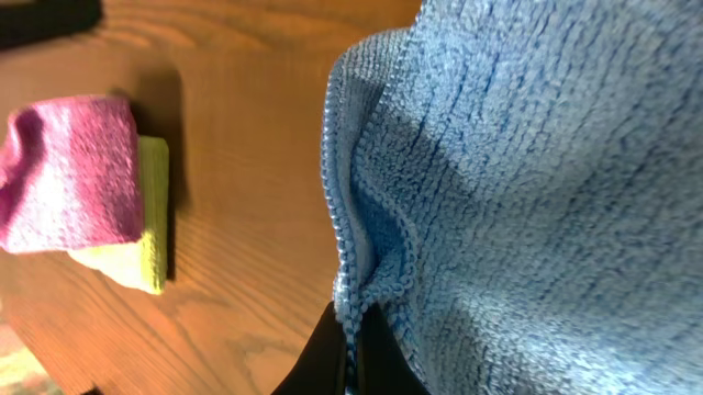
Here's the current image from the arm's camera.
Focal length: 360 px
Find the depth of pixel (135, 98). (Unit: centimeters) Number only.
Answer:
31.4
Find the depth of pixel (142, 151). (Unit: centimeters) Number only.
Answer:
27.3
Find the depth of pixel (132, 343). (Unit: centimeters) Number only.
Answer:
35.9
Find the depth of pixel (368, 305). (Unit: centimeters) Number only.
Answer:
8.6
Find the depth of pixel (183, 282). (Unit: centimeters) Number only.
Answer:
29.7
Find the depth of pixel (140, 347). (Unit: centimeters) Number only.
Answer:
34.9
